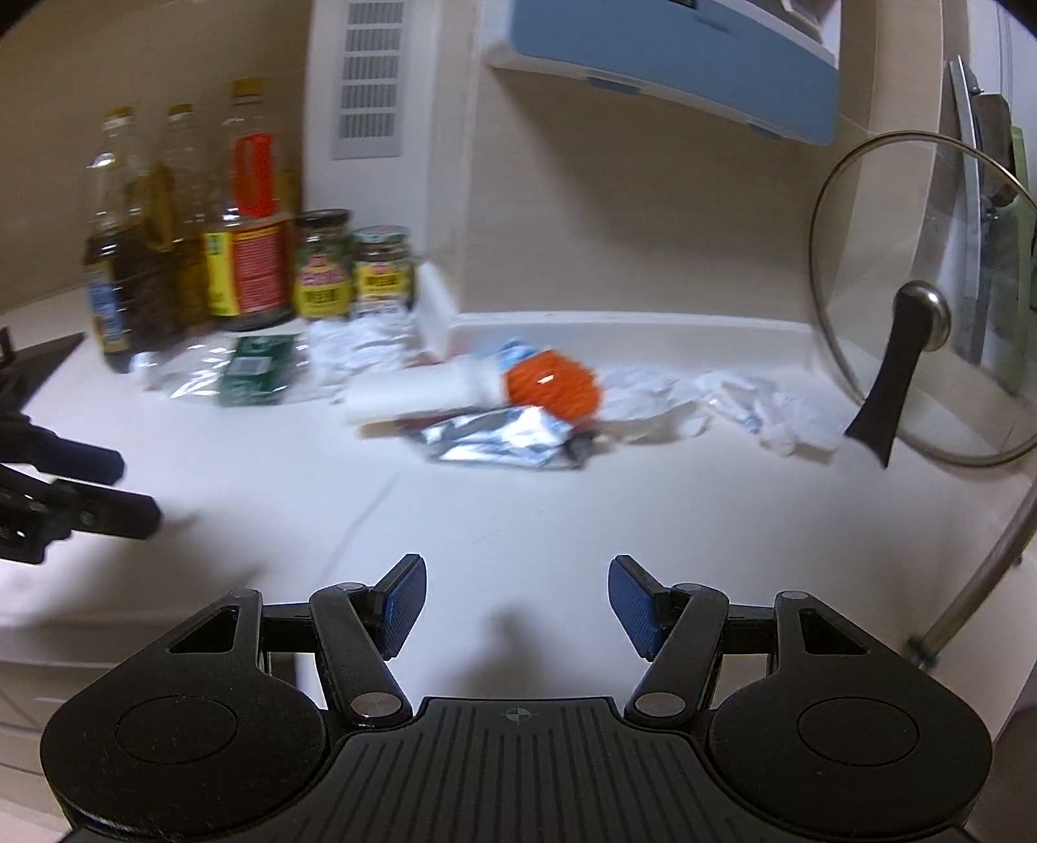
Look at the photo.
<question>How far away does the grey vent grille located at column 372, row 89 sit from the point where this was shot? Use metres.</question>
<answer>0.421 m.</answer>
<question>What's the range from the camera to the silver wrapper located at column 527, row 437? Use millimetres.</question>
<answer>310 mm.</answer>
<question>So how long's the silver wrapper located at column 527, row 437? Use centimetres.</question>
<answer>11.4 cm.</answer>
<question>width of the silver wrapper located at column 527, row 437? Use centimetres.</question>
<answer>3.6 cm.</answer>
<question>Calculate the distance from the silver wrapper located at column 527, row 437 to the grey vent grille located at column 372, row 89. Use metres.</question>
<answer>0.443 m.</answer>
